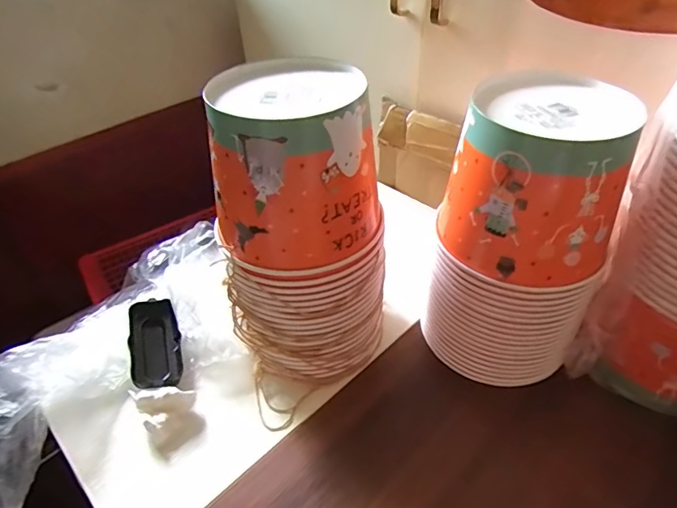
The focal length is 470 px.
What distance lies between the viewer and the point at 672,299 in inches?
14.73

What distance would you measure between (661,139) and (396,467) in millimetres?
352

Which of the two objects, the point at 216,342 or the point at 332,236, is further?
the point at 216,342

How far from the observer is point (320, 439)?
45.6 cm

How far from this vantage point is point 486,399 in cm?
47.6

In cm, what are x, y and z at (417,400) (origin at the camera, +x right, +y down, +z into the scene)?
(8.3, 15.3, 48.6)

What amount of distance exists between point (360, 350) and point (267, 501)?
0.171m

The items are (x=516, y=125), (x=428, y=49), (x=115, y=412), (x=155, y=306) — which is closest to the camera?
(x=516, y=125)

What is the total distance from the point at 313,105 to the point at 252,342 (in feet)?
0.805

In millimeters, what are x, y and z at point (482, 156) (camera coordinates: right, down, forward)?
(117, -79, 378)

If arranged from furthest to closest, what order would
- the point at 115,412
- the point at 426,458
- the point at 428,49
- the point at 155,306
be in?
the point at 428,49, the point at 155,306, the point at 115,412, the point at 426,458

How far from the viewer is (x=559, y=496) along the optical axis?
0.403 metres

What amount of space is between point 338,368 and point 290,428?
7.9 cm

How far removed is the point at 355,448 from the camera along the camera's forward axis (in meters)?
0.448

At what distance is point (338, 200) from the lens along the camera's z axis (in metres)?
0.381

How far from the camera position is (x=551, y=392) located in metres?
0.484

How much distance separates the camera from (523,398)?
18.75 inches

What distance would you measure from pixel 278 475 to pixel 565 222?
0.333 metres

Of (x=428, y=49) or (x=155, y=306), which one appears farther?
(x=428, y=49)

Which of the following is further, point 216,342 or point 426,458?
point 216,342

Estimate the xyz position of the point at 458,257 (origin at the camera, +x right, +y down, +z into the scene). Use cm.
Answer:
(11.0, 0.3, 42.8)

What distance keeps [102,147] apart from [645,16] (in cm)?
89.4

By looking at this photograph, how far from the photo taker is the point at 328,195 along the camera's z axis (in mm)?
374
